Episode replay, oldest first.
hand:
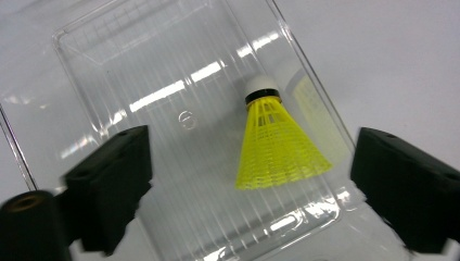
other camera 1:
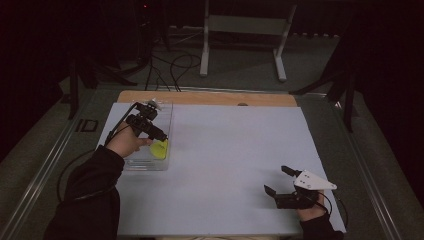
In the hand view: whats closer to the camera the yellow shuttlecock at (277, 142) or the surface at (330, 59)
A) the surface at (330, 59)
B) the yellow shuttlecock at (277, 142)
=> B) the yellow shuttlecock at (277, 142)
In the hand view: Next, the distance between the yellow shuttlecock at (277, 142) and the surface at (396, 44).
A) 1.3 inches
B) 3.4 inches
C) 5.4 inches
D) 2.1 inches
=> C) 5.4 inches
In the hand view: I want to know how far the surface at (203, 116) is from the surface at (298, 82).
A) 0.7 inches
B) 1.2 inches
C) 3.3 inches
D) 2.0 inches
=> C) 3.3 inches
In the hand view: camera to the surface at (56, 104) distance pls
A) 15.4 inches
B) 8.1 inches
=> B) 8.1 inches
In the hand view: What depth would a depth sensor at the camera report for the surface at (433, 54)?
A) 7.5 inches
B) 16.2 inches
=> A) 7.5 inches
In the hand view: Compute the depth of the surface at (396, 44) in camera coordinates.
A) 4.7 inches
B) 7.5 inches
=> B) 7.5 inches
